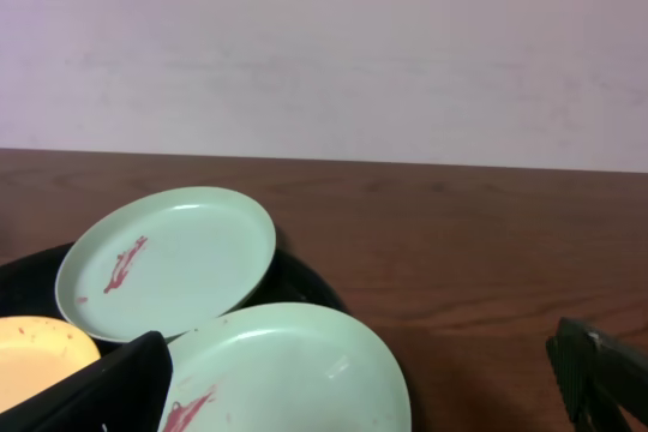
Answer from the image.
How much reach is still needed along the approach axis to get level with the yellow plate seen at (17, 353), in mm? 141mm
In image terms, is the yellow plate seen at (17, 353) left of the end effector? Yes
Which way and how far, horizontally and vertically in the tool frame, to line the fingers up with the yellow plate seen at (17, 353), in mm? 244mm left, then 139mm down
